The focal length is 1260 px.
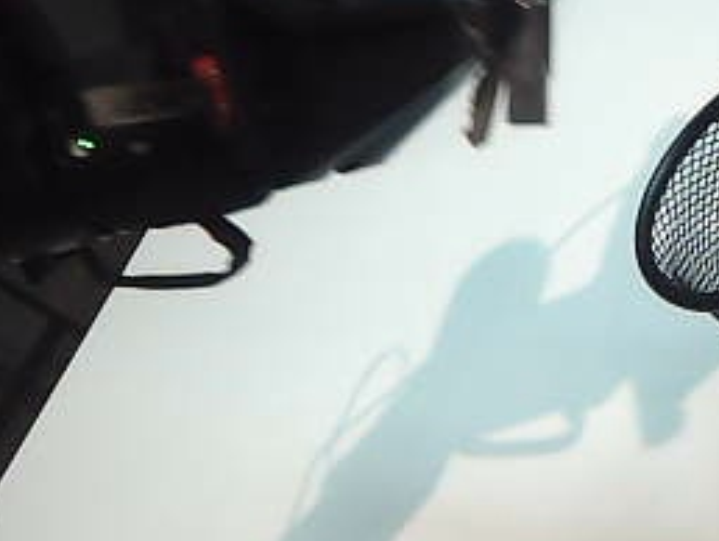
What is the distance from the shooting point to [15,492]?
1.00 meters

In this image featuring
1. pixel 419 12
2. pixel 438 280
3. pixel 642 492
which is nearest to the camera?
pixel 419 12

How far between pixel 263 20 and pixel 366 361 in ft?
1.10

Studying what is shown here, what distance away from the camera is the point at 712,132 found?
0.39 m

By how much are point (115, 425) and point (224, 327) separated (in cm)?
12.6

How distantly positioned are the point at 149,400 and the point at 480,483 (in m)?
0.40

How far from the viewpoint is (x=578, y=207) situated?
0.60 metres

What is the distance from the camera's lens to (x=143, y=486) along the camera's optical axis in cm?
81.5

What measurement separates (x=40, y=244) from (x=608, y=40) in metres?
0.36

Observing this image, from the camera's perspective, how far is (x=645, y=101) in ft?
2.00

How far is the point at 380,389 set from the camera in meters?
0.65

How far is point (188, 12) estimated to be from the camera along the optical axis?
357mm

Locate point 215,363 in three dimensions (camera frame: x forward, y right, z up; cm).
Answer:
(83.6, -9.5, -6.2)

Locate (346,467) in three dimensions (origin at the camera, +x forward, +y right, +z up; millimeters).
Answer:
(632, -6, -99)

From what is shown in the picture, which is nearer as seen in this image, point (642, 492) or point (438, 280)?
point (642, 492)

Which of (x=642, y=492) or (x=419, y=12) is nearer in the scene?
(x=419, y=12)

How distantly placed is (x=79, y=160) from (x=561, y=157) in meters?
0.31

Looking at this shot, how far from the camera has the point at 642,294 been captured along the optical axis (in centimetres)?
52.8

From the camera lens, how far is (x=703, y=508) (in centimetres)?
43.4

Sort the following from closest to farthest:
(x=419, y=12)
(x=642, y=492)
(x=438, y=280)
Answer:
(x=419, y=12), (x=642, y=492), (x=438, y=280)

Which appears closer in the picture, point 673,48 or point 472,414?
point 472,414

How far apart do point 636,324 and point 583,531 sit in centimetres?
9.3

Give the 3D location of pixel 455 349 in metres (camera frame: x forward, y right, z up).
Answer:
(0.617, 0.047, -0.039)
